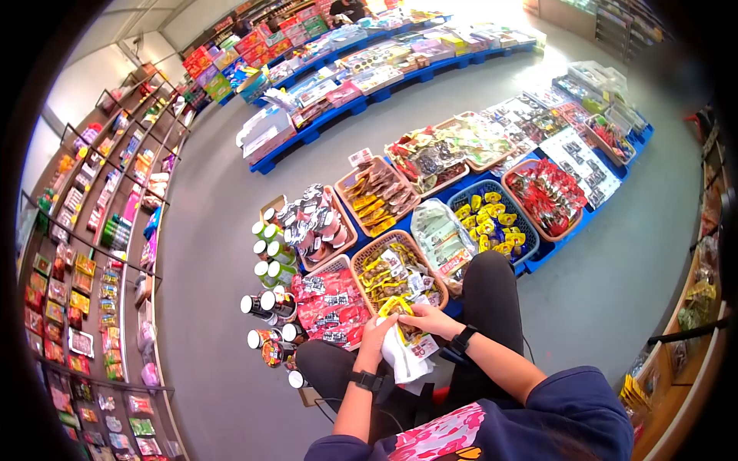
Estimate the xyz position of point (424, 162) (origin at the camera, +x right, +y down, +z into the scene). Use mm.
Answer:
(190, -337, 884)

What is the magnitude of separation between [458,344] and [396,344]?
0.410 feet

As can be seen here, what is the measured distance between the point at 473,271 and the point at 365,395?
35.7 centimetres

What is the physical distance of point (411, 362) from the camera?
17.31 inches

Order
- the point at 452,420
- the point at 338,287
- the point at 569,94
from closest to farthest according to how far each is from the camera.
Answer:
the point at 452,420 < the point at 338,287 < the point at 569,94

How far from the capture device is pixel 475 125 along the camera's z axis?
3.045 feet

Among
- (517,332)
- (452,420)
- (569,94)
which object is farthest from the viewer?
(569,94)

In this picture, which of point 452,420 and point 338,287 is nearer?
point 452,420

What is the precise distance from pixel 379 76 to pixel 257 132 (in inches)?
37.70

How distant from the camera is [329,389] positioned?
1.566 ft

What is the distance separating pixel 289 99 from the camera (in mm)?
1441

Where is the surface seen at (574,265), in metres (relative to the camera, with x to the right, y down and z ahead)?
(0.890, 0.083, 0.788)

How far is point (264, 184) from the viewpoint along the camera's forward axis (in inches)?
59.80

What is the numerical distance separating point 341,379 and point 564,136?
145.8 cm

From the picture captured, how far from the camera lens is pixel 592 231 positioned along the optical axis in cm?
76.7

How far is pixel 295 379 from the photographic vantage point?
0.721m

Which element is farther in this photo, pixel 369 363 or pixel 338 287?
pixel 338 287

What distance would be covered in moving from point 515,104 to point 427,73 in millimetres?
748

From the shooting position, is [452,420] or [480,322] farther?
[480,322]

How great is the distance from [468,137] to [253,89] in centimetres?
245.9

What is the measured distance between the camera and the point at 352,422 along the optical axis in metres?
0.367

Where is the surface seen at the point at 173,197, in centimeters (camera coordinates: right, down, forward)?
(-266.6, -65.0, 220.0)

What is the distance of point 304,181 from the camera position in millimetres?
1370
